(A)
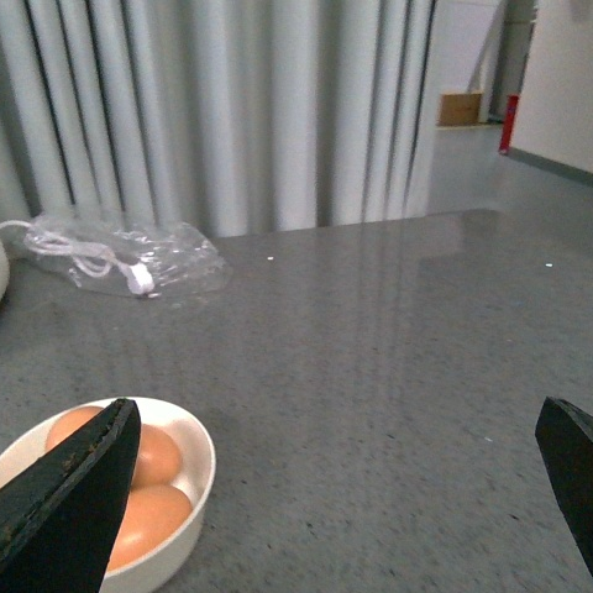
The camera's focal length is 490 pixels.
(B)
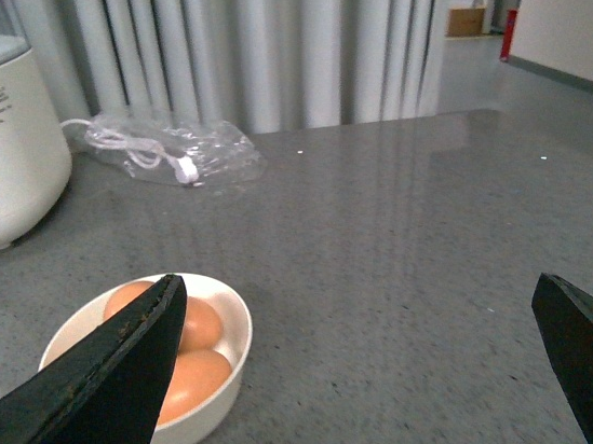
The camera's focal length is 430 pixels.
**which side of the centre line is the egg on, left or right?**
Left

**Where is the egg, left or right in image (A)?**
Left

